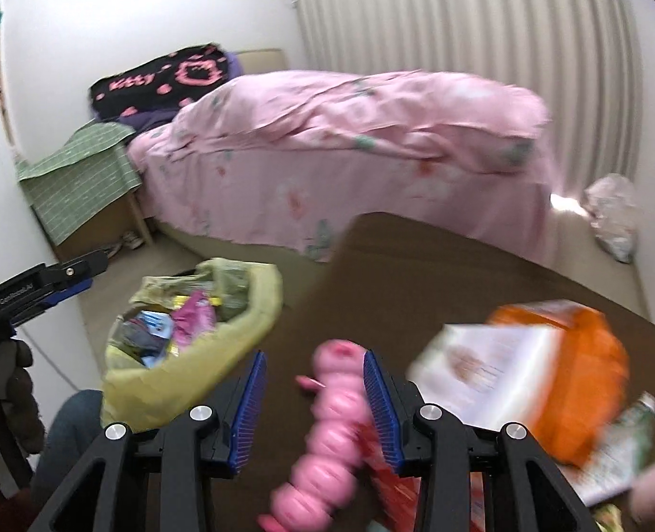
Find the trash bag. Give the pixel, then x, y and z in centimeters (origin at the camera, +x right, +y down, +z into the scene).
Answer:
(257, 293), at (-6.9, 2.6, 28.3)

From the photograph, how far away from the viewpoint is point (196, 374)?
0.677 feet

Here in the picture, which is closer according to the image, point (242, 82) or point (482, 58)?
point (242, 82)

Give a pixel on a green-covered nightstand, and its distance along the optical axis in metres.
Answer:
(81,178), 1.070 metres

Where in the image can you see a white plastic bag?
[614,216]

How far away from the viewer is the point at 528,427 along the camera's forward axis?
0.107 metres

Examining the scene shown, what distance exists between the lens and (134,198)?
1404 mm

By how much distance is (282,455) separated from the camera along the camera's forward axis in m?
0.163

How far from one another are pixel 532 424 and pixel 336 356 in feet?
0.433

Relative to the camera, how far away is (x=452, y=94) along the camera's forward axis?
0.344 meters

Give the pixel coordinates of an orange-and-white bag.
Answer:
(548, 369)

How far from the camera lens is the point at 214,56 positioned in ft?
5.343

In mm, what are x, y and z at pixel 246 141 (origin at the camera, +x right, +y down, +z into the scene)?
(-194, -306, 657)

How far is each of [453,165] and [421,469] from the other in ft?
1.345

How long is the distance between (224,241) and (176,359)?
2.791ft

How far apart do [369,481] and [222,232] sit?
957mm

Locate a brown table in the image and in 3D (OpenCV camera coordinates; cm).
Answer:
(414, 259), at (9.9, -0.8, 32.7)

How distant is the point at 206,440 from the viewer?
0.210ft

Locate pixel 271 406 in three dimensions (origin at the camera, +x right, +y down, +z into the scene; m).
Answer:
(-0.040, 0.100, 0.193)

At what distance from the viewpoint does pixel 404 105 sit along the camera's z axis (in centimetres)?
40.6

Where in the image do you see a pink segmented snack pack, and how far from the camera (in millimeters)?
[328,450], 147 millimeters

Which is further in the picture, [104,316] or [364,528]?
[104,316]

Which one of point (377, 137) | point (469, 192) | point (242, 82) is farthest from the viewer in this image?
point (242, 82)
